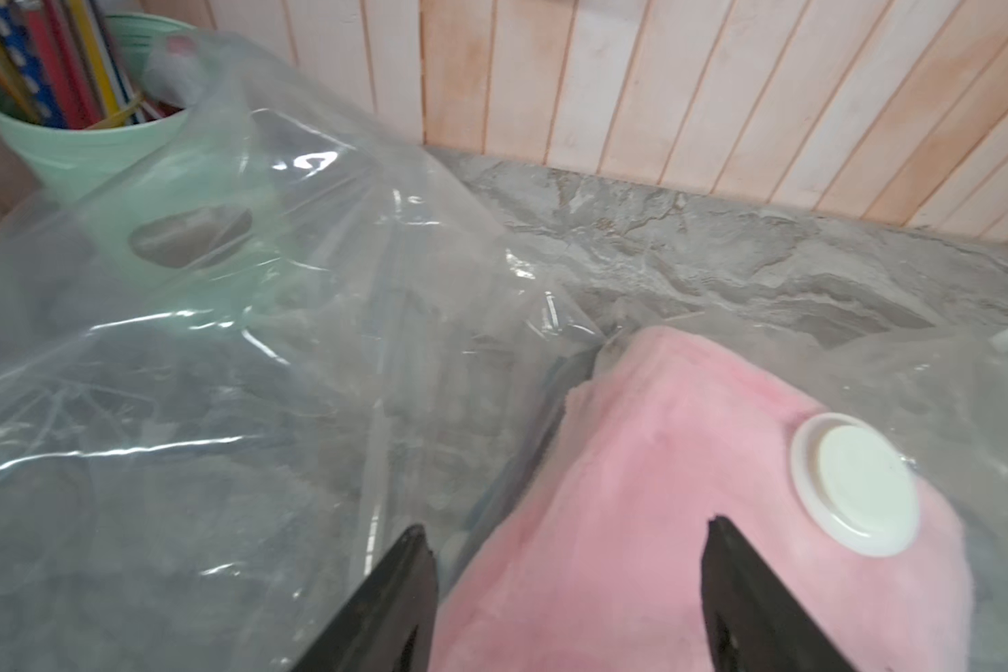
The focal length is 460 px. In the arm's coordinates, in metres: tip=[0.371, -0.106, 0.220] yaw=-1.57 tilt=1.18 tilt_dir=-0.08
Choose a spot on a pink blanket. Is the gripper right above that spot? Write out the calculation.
Pink blanket: at (576, 595)
Where the gripper would land: (494, 637)
Error right in the picture ~ 0.020 m
Error up in the picture ~ 0.002 m
Picture right, in the arm's axes = (cos(yaw), sin(yaw)) = (cos(-1.57), sin(-1.57)) = (0.001, -1.000)
Picture up, in the arm's axes = (-sin(yaw), cos(yaw)) = (1.000, 0.001)
Move = error right * picture right + error up * picture up = 0.020 * (0.001, -1.000) + 0.002 * (1.000, 0.001) = (0.002, -0.020) m
Goal = tip + move = (0.371, -0.106) + (0.002, -0.020) = (0.373, -0.126) m
Distance to move = sqrt(0.002**2 + (-0.020)**2) = 0.02010 m
Lined up (within 0.02 m)? 0.02010 >= 0.02, so no
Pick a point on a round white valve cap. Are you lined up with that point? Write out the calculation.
Round white valve cap: at (853, 481)
Where the gripper would land: (494, 637)
Error right in the picture ~ 0.136 m
Error up in the picture ~ 0.041 m
Picture right, in the arm's axes = (cos(yaw), sin(yaw)) = (cos(-1.57), sin(-1.57)) = (0.001, -1.000)
Picture up, in the arm's axes = (-sin(yaw), cos(yaw)) = (1.000, 0.001)
Move = error right * picture right + error up * picture up = 0.136 * (0.001, -1.000) + 0.041 * (1.000, 0.001) = (0.041, -0.136) m
Goal = tip + move = (0.371, -0.106) + (0.041, -0.136) = (0.412, -0.242) m
Distance to move = sqrt(0.041**2 + (-0.136)**2) = 0.142 m
Lined up (within 0.02 m)? 0.142 >= 0.02, so no
